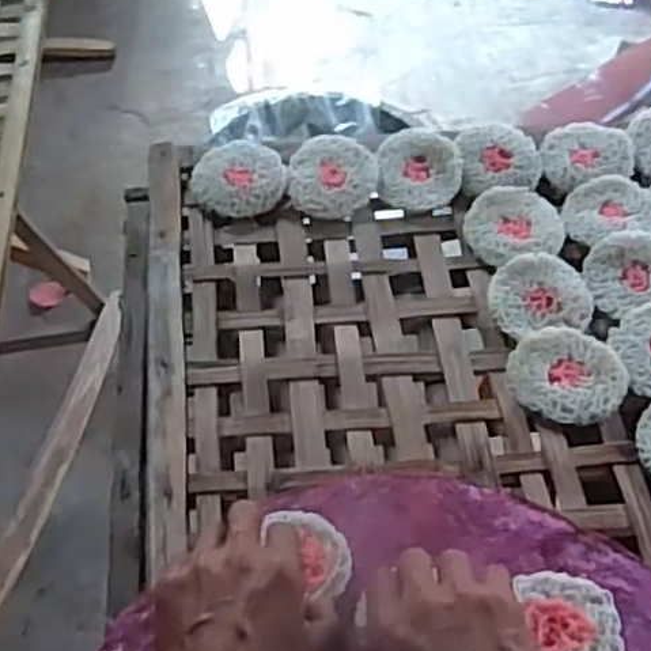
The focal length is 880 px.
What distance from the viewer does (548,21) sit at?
217.4 cm

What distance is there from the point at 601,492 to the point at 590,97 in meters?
1.440

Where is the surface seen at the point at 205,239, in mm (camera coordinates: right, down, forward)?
(-97, -70, 717)

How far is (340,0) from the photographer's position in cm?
224.9

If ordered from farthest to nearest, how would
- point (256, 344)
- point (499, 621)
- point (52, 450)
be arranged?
point (52, 450), point (256, 344), point (499, 621)

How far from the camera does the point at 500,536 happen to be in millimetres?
577

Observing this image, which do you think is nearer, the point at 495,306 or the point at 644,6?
the point at 495,306

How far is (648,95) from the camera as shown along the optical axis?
1858mm

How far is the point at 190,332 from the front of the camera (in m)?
0.668

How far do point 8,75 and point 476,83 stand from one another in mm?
1467

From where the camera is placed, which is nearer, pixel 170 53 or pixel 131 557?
pixel 131 557

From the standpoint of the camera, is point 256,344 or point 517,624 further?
point 256,344

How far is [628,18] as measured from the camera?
2130 millimetres

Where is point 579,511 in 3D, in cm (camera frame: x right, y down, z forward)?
(16.9, 12.4, 59.0)

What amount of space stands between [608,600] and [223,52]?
184.8 centimetres

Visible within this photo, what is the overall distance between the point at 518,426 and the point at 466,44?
174.4 centimetres

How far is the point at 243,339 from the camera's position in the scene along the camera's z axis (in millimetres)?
670

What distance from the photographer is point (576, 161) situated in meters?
0.738

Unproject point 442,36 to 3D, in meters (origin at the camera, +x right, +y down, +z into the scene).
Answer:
(0.289, -0.716, 2.186)

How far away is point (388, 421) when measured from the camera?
629 mm

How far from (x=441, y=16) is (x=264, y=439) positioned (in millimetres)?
1839

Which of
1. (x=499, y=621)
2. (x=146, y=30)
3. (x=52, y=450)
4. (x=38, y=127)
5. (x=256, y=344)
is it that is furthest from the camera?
(x=146, y=30)

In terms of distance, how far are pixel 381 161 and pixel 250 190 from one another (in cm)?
11.2
